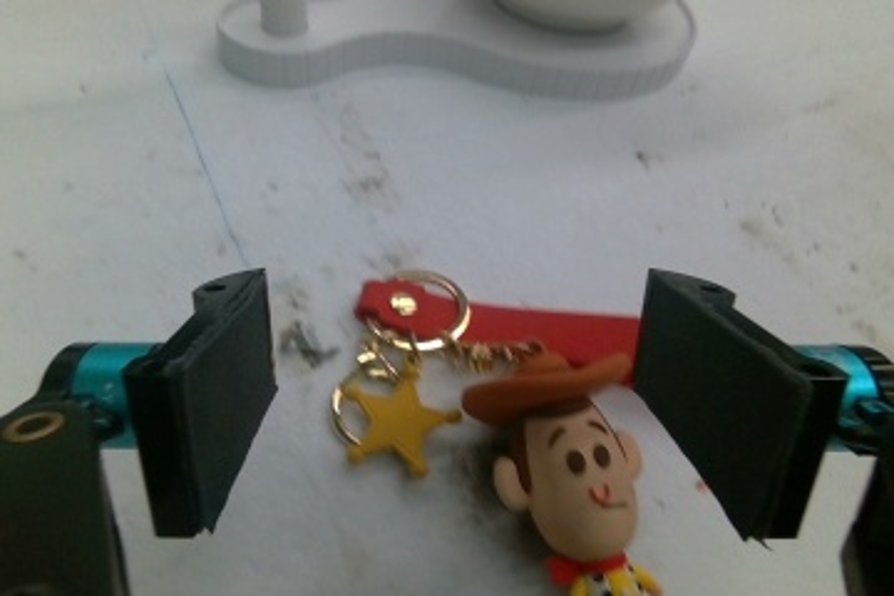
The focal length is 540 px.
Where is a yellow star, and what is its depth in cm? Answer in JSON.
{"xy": [406, 420], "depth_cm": 14.3}
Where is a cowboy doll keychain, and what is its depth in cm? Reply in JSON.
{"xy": [569, 465], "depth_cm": 12.0}
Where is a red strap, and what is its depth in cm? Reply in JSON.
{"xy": [584, 336], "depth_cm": 15.7}
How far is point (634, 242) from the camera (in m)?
0.20
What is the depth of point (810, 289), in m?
0.19
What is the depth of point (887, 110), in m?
0.28
